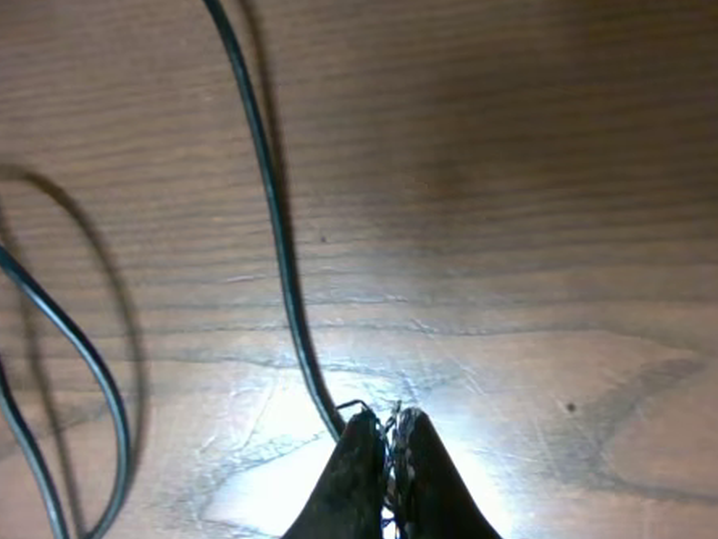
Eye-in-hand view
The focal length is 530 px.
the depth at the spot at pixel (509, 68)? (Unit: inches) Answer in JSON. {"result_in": 6.6}
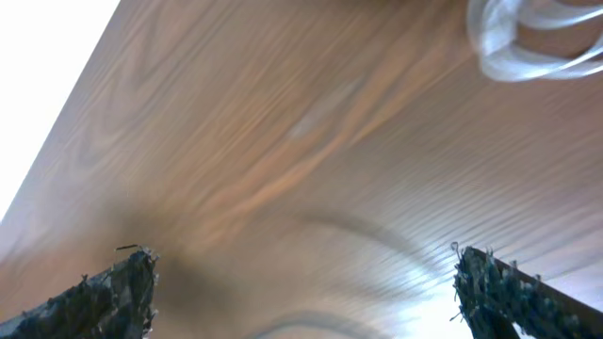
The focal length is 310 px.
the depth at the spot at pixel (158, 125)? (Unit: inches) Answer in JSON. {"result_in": 15.8}
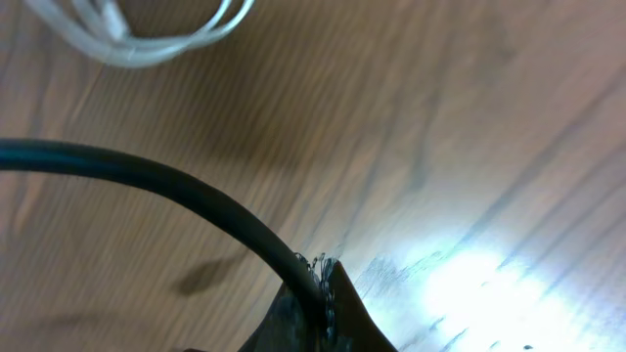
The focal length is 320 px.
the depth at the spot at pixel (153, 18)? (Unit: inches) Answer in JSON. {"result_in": 6.5}
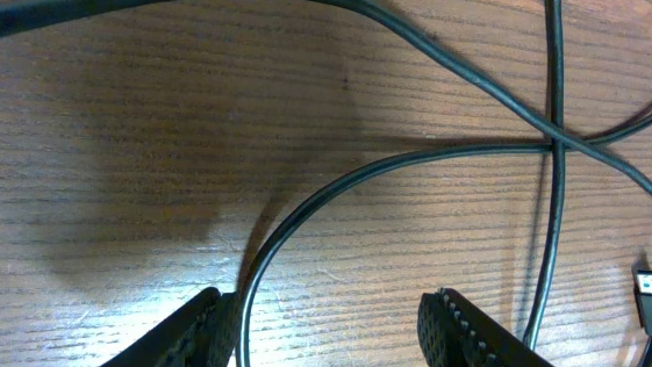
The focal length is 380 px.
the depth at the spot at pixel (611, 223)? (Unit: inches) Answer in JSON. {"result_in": 7.2}
